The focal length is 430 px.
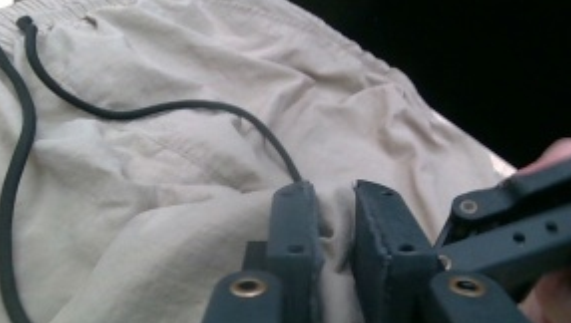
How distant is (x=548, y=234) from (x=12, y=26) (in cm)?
35.6

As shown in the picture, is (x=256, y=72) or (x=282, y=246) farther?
(x=256, y=72)

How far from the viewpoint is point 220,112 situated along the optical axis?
322 millimetres

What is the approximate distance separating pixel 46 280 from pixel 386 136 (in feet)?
0.885

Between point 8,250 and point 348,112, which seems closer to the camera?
point 8,250

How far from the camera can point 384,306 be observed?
7.6 centimetres

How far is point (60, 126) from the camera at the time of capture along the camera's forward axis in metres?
0.265

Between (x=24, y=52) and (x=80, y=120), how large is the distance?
74 mm

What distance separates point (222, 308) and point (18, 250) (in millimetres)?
182

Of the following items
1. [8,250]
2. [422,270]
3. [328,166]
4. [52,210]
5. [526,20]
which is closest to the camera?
[422,270]

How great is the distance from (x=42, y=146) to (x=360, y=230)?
210mm

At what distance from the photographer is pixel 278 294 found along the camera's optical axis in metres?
0.069

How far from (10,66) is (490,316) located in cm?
30.6

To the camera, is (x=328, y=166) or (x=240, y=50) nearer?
(x=328, y=166)

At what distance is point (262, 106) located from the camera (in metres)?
0.350

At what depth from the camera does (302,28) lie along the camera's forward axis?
44.6cm

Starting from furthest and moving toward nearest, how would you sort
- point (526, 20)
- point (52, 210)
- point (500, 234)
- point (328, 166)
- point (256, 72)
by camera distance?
1. point (526, 20)
2. point (256, 72)
3. point (328, 166)
4. point (52, 210)
5. point (500, 234)

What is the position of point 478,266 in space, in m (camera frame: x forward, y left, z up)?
(0.124, -0.056, -0.031)

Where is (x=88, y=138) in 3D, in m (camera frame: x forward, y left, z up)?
(0.256, 0.115, 0.013)

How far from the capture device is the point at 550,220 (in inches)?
4.98

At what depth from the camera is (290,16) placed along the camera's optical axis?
0.451 metres

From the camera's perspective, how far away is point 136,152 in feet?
0.884

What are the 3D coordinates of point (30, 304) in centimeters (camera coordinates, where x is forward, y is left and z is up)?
(18.8, 11.3, -6.3)
